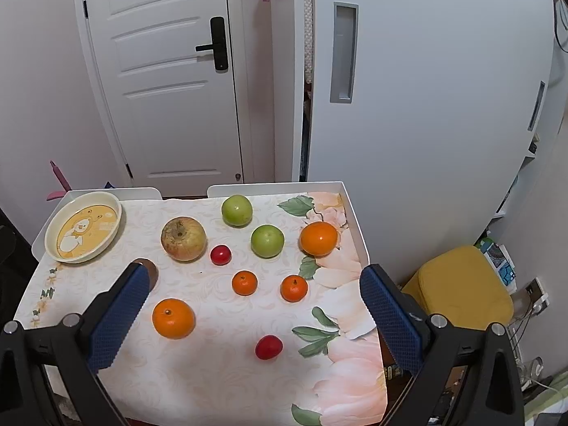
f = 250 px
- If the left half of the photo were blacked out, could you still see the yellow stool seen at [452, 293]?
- yes
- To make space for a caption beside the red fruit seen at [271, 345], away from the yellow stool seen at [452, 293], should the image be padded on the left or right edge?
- left
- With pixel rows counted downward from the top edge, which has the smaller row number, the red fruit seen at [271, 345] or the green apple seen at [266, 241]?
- the green apple
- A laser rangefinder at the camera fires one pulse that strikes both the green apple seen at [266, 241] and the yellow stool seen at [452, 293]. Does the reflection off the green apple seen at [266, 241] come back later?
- no
